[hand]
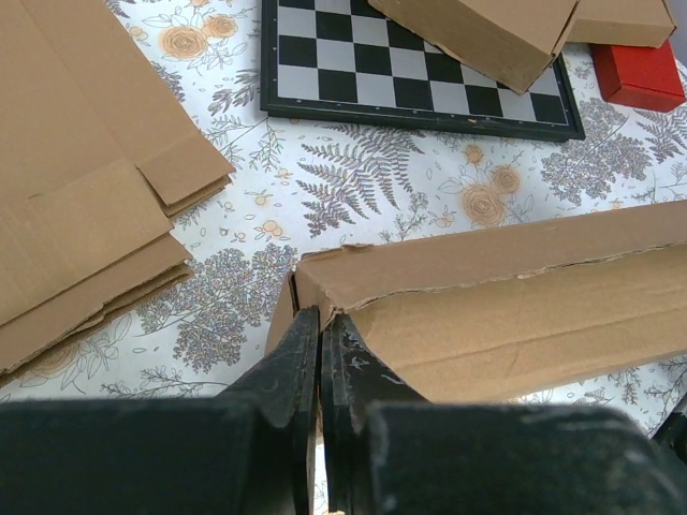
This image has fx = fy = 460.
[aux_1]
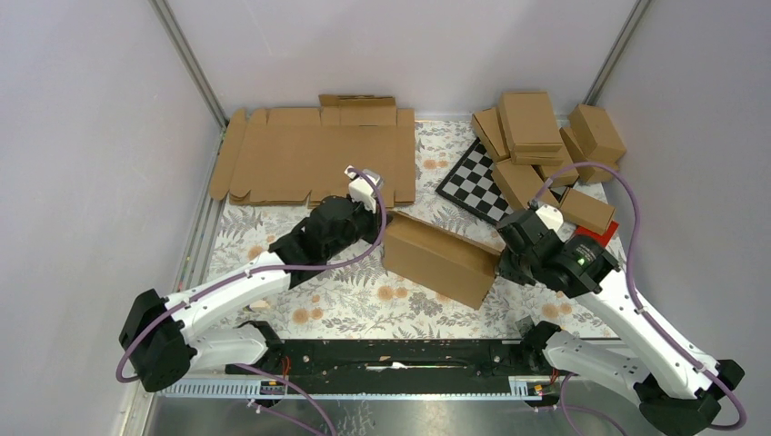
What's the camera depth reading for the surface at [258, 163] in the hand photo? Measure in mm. 391
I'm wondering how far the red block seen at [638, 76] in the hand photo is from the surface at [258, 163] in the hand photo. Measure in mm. 422
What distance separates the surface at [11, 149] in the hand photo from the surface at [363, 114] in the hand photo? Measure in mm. 279
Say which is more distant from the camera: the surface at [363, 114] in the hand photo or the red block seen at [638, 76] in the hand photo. red block seen at [638, 76] in the hand photo
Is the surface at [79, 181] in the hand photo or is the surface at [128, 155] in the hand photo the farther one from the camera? surface at [128, 155] in the hand photo
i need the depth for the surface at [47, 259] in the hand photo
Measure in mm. 293
